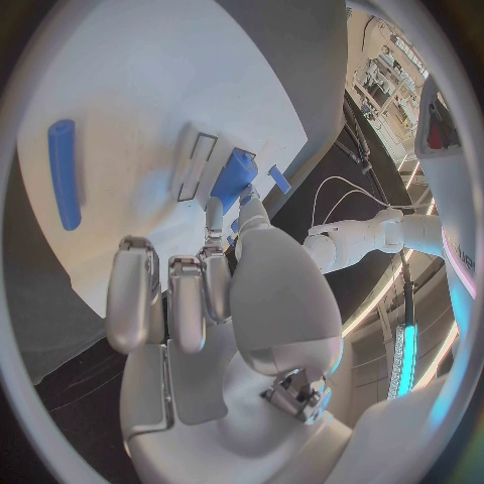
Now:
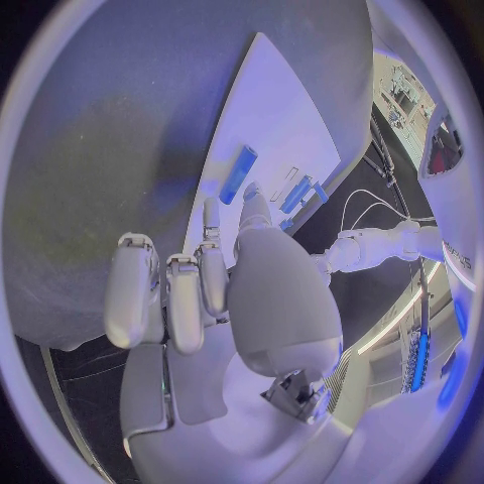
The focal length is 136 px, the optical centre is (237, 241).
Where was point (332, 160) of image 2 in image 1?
[294, 137]
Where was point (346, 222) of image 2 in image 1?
[317, 214]
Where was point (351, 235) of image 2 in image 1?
[324, 231]
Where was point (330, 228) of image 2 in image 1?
[299, 223]
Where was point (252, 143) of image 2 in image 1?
[77, 115]
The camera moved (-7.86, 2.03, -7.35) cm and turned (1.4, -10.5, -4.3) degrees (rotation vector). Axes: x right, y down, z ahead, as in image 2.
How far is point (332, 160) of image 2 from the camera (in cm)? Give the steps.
Same point in image 1: (294, 137)
Lens distortion: too large to triangulate
Estimated depth ≈ 25.4 cm
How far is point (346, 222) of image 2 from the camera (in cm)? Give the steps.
Same point in image 1: (317, 214)
Lens distortion: too large to triangulate
Estimated depth ≈ 60.2 cm
